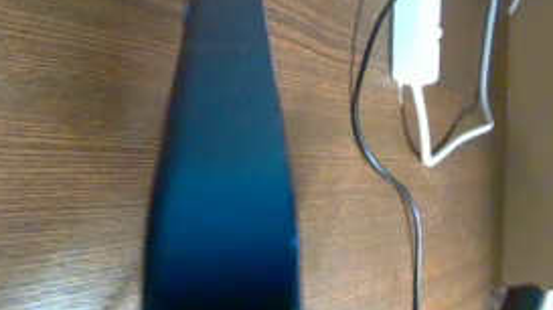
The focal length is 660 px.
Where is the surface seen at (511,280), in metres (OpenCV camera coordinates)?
(0.324, 0.172, 0.952)

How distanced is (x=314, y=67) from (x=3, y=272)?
26.6 cm

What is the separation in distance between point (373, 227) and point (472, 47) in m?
0.331

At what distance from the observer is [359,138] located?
20.74 inches

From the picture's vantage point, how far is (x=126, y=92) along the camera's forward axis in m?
0.302

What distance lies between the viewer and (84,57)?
0.279m

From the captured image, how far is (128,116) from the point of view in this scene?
305 mm

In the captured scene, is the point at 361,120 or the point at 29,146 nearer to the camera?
the point at 29,146

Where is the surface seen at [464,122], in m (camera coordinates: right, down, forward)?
(0.216, -0.039, 0.772)

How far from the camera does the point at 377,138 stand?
559 mm

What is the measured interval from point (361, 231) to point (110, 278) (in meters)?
0.278

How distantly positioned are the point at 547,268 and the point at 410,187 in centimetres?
40.0

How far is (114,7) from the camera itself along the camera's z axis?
292 millimetres

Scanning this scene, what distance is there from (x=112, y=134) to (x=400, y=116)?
0.354m

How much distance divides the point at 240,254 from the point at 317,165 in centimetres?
40.2

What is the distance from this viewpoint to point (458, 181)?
29.79 inches

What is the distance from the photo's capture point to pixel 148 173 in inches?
12.58

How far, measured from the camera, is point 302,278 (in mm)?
460

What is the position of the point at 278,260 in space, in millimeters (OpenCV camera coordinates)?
(0, 11, 68)
